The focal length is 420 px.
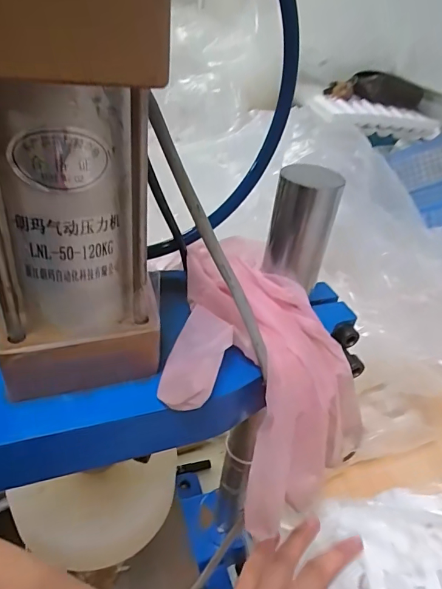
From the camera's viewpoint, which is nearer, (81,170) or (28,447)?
(81,170)

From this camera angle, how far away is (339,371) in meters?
0.21

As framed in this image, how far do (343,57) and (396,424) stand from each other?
4.292 ft

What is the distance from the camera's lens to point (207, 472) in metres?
0.45

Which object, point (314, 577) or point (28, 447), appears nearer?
point (28, 447)

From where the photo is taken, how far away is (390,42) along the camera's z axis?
1.37m

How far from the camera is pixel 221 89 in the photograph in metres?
1.05

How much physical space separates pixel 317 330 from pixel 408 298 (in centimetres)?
21.2

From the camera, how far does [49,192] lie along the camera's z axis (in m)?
0.13

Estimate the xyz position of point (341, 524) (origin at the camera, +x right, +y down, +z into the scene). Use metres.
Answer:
(0.099, 0.189, 0.344)

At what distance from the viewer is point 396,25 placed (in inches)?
51.95

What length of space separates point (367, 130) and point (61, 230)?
4.124 ft

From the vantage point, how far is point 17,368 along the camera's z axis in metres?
0.16

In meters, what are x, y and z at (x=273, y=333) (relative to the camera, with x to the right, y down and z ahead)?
(0.025, 0.018, 0.199)

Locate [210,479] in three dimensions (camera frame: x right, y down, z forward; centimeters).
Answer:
(-1.1, 19.5, 44.4)

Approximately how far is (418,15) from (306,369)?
1.52 meters

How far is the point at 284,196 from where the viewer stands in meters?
0.19

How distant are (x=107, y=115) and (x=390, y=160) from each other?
3.610 feet

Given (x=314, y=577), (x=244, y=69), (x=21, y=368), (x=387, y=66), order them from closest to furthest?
(x=21, y=368)
(x=314, y=577)
(x=244, y=69)
(x=387, y=66)

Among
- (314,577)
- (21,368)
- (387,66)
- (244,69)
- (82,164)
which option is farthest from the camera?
(387,66)

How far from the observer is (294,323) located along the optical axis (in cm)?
20.3

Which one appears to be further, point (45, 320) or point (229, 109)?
point (229, 109)

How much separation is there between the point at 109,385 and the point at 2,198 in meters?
0.09
